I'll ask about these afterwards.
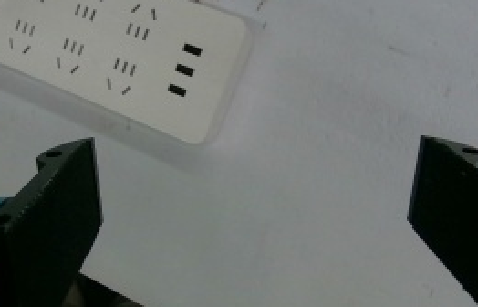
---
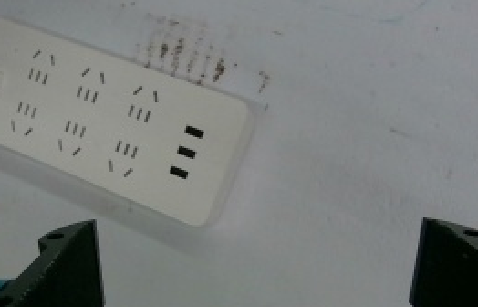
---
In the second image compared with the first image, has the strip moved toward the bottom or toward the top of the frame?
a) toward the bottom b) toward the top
a)
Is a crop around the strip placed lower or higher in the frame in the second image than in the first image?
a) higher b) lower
b)
